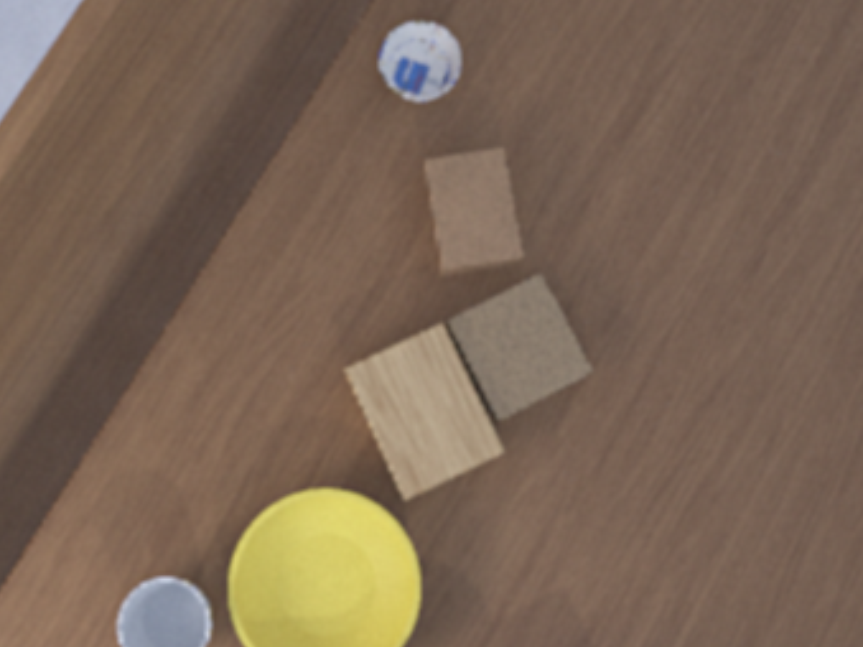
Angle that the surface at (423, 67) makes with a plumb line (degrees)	90 deg
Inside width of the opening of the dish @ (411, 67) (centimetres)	6 cm
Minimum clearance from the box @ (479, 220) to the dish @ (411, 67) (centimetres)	5 cm
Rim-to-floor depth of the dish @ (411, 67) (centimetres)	2 cm
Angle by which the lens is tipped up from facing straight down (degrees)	7 deg
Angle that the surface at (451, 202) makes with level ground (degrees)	0 deg
